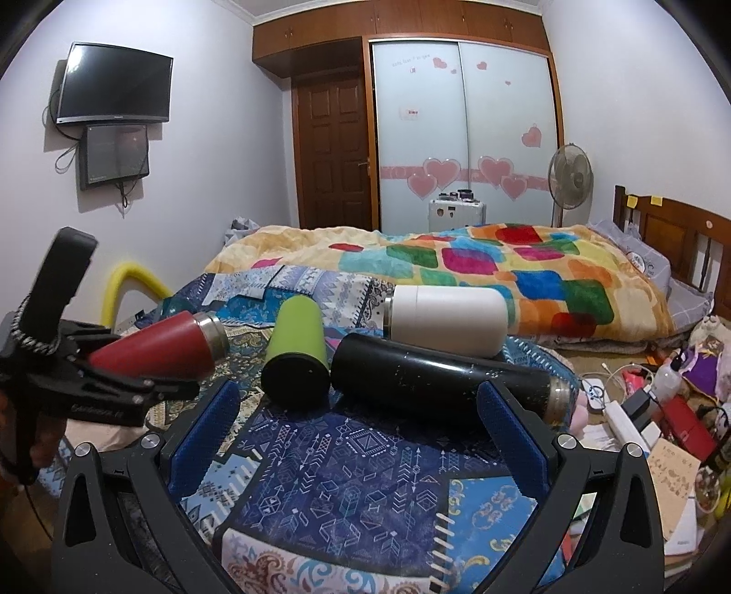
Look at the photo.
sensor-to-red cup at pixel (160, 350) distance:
169 millimetres
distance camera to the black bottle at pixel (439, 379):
208 millimetres
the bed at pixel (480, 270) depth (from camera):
714 millimetres
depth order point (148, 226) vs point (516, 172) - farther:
point (516, 172)
